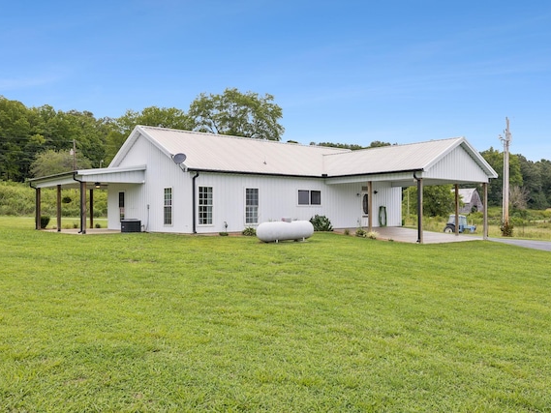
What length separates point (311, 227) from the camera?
17215mm

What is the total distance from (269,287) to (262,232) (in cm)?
755

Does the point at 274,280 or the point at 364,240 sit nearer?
the point at 274,280

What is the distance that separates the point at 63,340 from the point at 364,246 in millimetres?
12227

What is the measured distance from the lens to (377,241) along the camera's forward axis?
18.8 m

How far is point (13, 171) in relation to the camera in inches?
2408

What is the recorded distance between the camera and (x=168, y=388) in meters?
4.09

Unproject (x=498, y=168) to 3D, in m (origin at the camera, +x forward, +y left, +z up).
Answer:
(73.80, -36.32, 6.15)

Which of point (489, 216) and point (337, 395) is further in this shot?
point (489, 216)

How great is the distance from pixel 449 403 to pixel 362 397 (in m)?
0.76

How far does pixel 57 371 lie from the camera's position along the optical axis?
4.36 meters

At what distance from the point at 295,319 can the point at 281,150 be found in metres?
19.6

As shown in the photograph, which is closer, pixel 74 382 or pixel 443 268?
pixel 74 382

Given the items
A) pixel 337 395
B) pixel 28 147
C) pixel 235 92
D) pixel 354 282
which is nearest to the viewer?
pixel 337 395

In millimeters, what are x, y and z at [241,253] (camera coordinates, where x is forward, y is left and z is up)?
(13009, 963, -1352)

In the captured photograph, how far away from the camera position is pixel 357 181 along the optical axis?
21.8m

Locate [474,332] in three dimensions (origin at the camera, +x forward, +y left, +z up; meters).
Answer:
(6.10, -2.69, -1.70)

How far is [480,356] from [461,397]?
126 cm

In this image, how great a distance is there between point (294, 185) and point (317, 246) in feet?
24.3

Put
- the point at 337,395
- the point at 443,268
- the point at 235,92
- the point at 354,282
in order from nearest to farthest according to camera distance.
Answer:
the point at 337,395 < the point at 354,282 < the point at 443,268 < the point at 235,92

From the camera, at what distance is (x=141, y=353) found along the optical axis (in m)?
4.90

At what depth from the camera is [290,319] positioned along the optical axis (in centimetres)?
639

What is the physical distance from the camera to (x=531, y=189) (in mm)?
79227
